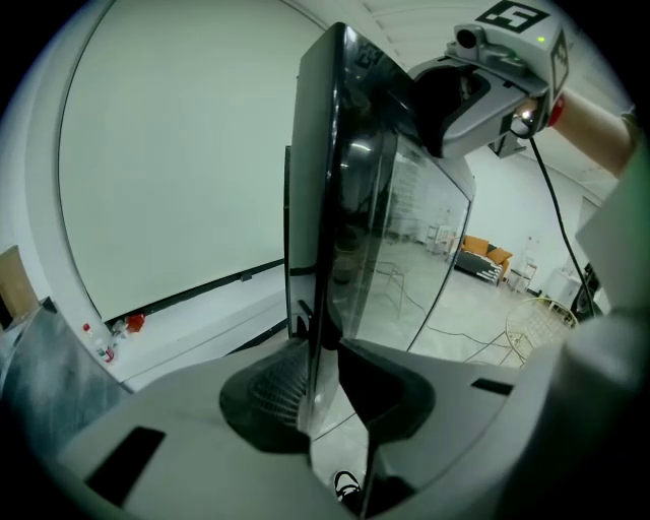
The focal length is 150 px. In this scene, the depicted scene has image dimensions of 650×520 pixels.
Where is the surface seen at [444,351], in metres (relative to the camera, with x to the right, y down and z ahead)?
(1.060, 0.793, 1.031)

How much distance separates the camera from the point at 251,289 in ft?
3.138

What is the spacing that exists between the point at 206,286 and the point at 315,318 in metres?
1.091

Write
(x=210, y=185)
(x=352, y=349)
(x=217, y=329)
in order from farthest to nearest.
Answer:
(x=217, y=329) → (x=210, y=185) → (x=352, y=349)

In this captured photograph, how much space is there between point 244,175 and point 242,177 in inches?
0.64

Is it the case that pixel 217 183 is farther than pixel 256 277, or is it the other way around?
pixel 256 277

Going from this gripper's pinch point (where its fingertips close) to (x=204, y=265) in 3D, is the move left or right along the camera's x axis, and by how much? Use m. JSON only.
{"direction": "left", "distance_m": 0.665}

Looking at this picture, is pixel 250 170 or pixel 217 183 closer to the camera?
pixel 217 183

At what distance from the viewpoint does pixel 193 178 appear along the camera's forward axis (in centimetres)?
53.9

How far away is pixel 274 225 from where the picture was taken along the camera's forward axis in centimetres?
100.5

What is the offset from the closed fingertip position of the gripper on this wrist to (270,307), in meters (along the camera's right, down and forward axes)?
(-0.363, 0.251, 0.870)

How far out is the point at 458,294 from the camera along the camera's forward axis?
5.911ft

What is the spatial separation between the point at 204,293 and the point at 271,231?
613mm

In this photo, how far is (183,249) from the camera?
2.011 ft

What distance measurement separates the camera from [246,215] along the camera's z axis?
82.6cm

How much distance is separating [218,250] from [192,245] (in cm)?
14.9

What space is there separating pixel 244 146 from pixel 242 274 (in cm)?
79.3

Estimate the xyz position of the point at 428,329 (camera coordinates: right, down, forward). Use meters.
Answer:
(1.015, 0.659, 1.258)

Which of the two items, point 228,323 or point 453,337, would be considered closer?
point 228,323

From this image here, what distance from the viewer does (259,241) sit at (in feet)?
3.136

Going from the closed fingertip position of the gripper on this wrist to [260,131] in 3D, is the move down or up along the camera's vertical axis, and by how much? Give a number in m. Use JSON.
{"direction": "up", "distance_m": 0.790}

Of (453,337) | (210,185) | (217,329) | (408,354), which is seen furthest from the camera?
(453,337)

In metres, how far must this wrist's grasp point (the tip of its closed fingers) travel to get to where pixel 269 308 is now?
0.978

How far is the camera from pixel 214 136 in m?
0.524

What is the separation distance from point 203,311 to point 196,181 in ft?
2.306

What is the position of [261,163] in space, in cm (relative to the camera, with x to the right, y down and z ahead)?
(-35.9, -57.4, 76.5)

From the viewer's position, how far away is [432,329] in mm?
1259
